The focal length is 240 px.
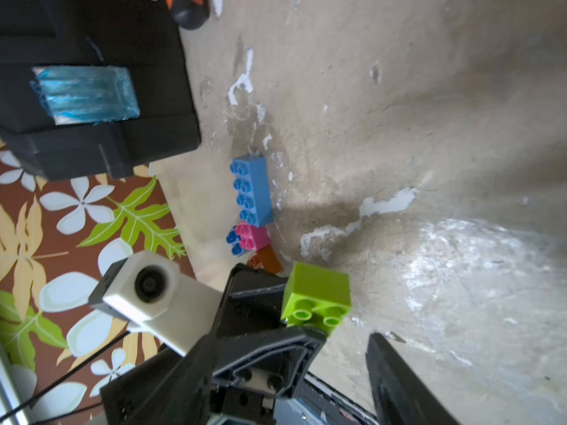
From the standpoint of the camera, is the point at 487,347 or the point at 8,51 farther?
the point at 8,51

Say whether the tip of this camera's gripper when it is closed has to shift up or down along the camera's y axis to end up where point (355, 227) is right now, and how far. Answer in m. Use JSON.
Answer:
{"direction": "up", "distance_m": 0.041}

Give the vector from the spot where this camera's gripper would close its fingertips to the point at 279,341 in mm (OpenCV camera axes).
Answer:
(-5, 15, 35)

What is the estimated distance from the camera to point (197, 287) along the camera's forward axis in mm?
190

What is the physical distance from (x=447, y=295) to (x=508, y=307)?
0.026 meters

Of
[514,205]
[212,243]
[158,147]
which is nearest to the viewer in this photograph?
[514,205]

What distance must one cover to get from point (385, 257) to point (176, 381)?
5.15 inches

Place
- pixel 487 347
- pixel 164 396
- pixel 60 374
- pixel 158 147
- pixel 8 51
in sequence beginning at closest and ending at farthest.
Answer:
pixel 164 396, pixel 487 347, pixel 8 51, pixel 158 147, pixel 60 374

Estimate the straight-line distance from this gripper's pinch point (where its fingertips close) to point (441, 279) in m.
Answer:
0.093

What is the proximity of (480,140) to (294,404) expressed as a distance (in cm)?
41.4

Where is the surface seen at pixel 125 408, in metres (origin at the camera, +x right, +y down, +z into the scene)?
(-0.123, 0.143, 0.191)

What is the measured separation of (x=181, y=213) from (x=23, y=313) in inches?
15.47

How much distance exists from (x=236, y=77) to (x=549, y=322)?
256 mm

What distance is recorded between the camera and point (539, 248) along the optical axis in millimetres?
94

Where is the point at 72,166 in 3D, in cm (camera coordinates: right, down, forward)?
(-21.8, -4.4, 25.2)

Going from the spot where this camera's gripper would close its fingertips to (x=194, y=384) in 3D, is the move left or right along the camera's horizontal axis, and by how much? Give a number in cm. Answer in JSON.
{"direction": "left", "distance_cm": 3.1}

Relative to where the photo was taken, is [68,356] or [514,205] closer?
[514,205]

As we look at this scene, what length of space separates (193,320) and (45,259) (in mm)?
633

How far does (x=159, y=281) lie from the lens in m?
0.163

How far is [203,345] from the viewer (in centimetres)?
8.6

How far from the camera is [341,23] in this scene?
12.9 cm

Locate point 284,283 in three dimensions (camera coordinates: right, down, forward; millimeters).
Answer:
(0, 43, 158)

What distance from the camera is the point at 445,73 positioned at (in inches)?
3.94

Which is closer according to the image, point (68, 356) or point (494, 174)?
point (494, 174)

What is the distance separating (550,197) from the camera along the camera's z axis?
87 mm

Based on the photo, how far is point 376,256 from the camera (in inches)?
6.34

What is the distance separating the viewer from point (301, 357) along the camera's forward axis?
0.138 m
